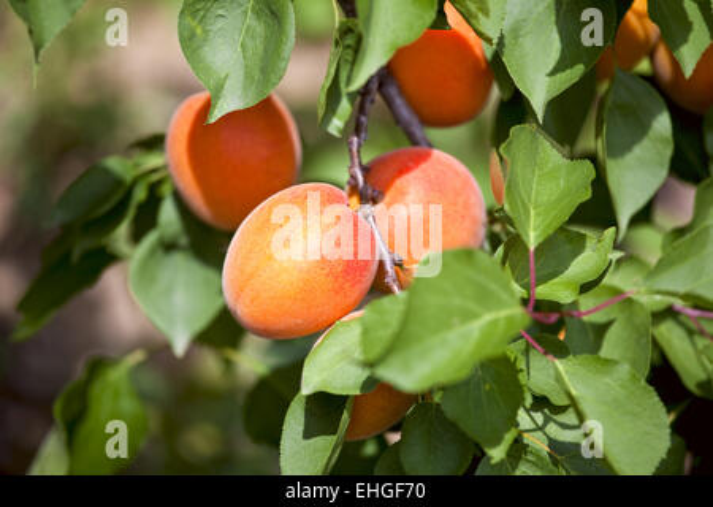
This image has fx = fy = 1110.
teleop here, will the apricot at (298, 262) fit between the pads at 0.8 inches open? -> nope
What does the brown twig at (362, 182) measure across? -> ~0.2 inches
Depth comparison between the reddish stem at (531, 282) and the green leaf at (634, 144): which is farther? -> the green leaf
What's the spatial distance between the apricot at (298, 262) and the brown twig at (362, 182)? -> ~1.6 inches
